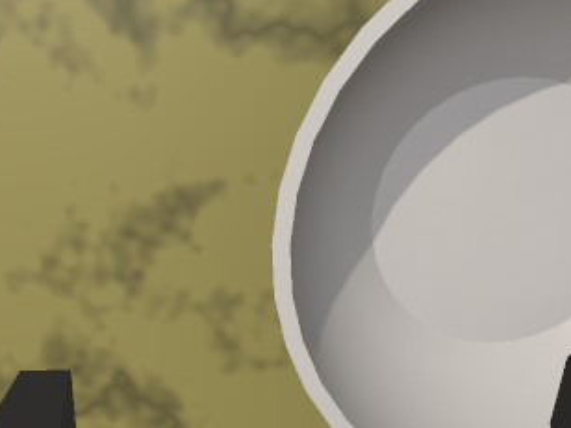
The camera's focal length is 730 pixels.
Query: what depth is the bowl seen at column 560, row 193 at
[A] 33.7 cm [B] 7.8 cm [C] 16.2 cm
Result: C
Query: Distance of pixel column 230, row 134 from the lens?
[A] 22.4 cm [B] 15.3 cm [C] 10.5 cm
Result: B
Query: Estimate the distance from the camera to pixel column 251, row 423.
[A] 24.8 cm [B] 16.4 cm
Result: B
Query: Please give distance of pixel column 473, row 289 from the bowl seen at column 560, row 193.
[A] 2.5 cm [B] 0.8 cm [C] 0.4 cm [D] 1.4 cm
Result: A
Query: Depth of pixel column 195, row 143 from the viewer?
[A] 15.3 cm [B] 26.4 cm
Result: A
Query: What depth does the camera see pixel column 460, row 327 at?
[A] 16.3 cm [B] 26.1 cm
Result: A
Query: I need the actual distance from pixel column 460, row 327 to pixel column 195, row 143, not the on-screen one.
[A] 3.5 cm [B] 6.9 cm [C] 1.8 cm
Result: B
